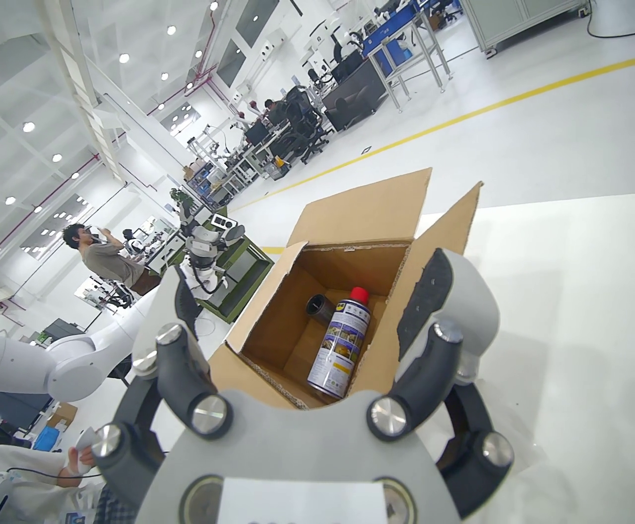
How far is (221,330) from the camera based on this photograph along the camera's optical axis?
2.166 meters

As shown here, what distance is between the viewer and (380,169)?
2250mm

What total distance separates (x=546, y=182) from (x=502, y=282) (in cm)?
122.7

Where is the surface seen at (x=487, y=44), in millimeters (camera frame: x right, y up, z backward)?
(1853, 2182, -2228)

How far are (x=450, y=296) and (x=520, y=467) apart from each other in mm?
306

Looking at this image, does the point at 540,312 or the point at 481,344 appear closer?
the point at 481,344

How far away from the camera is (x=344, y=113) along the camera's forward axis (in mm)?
3544

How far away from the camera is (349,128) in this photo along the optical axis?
3668 millimetres

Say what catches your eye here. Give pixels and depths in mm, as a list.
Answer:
- spray can (340, 348): 391 mm
- box (357, 219): 392 mm
- dark roll (318, 304): 490 mm

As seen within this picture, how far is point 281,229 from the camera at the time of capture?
2723 millimetres

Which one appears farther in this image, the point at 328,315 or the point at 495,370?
the point at 328,315

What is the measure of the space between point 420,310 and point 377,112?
3.959 metres

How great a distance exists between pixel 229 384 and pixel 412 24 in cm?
314.3

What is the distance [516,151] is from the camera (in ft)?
4.399

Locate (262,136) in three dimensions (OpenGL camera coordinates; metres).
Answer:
(-0.824, 1.953, -3.926)

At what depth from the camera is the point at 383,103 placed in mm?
3437

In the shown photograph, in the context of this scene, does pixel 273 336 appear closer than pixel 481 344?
No

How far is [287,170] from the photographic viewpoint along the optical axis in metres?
4.157
